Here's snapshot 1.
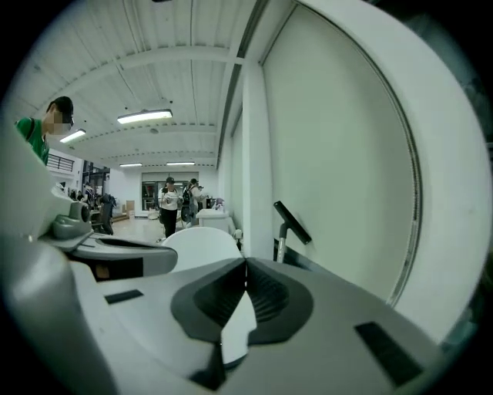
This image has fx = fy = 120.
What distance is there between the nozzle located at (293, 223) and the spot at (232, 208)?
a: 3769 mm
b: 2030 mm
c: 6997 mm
b
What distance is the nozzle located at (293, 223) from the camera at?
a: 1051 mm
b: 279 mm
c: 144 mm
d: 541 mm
d
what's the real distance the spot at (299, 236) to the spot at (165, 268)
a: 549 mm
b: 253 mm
a
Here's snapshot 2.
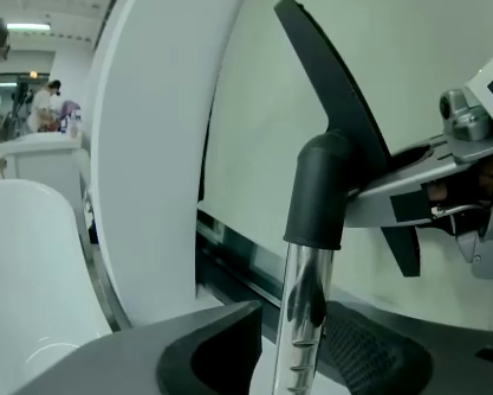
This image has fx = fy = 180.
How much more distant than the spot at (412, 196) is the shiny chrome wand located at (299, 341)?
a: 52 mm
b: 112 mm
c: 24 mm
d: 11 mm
c
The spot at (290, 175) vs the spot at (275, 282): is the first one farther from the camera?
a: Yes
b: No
b
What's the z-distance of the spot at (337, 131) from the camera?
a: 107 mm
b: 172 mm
a
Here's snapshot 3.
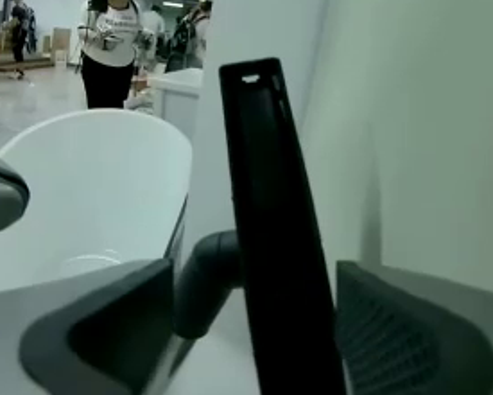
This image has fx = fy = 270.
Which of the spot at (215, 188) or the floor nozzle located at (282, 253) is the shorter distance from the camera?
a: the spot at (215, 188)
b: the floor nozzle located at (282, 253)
b
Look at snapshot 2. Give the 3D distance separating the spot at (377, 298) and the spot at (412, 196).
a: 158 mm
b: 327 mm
a
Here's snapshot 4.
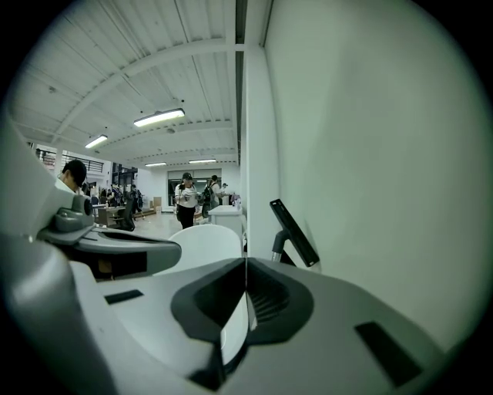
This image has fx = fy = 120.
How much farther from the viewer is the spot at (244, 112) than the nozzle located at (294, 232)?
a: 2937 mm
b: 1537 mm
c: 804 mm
b
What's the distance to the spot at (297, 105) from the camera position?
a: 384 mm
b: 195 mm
a
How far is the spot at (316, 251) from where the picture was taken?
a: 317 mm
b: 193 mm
a
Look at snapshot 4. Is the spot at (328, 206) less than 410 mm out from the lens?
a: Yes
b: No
a
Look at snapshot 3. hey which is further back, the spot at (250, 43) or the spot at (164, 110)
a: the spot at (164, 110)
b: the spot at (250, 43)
a
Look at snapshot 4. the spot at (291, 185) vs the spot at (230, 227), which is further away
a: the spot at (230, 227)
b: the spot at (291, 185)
a
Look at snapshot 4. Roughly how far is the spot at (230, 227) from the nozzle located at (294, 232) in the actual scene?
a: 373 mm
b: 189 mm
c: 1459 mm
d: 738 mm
c
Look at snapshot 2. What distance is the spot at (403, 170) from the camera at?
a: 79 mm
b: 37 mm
a
